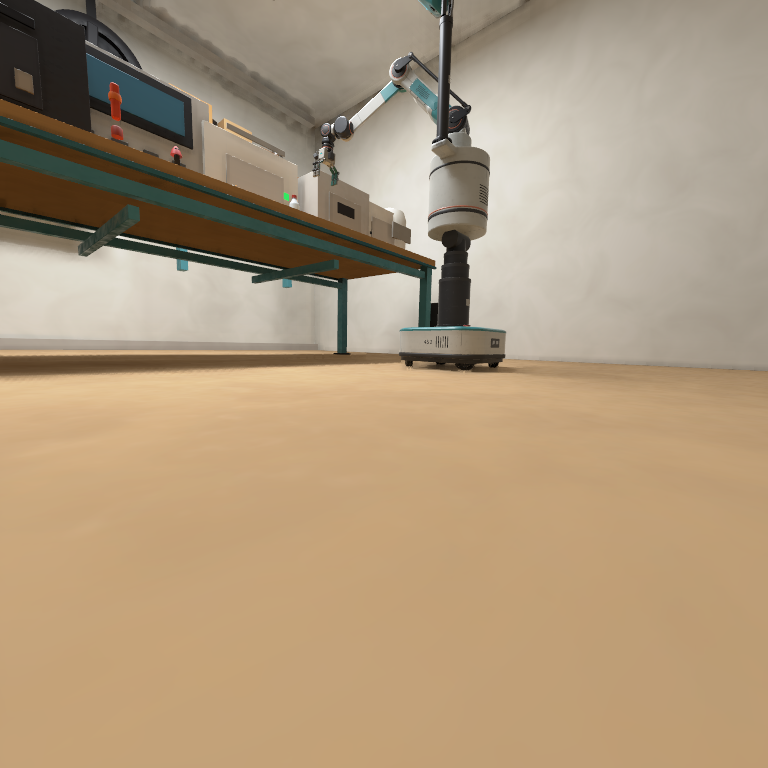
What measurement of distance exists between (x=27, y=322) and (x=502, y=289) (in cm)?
404.0

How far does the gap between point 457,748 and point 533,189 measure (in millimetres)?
3618

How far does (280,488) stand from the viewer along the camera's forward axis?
270 mm

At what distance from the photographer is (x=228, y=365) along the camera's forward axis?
1568 millimetres

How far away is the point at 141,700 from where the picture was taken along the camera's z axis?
0.11 m

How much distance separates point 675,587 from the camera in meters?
0.17

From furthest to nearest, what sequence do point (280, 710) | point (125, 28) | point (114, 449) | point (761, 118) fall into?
point (125, 28) > point (761, 118) > point (114, 449) > point (280, 710)

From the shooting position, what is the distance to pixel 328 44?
132.60 inches

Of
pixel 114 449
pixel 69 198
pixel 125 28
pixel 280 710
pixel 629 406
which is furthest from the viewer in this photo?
pixel 125 28

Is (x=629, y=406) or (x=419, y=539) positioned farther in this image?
(x=629, y=406)

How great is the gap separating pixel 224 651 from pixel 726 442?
58.4 cm

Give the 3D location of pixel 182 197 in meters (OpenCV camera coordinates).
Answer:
(-0.803, -0.743, 1.377)

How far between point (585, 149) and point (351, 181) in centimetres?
266.8

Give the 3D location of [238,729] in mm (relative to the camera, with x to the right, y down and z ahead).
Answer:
(-43, 102, 102)

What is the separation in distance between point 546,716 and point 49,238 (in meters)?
4.15

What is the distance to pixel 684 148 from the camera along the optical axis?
2347 millimetres

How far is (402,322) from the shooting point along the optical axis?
13.089 feet

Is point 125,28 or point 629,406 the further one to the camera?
point 125,28

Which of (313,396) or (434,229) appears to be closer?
(313,396)

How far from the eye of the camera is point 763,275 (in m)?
2.16

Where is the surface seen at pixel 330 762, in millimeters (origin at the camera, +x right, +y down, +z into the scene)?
(-15, 104, 95)

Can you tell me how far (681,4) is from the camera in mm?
2306

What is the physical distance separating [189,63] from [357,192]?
2.82m
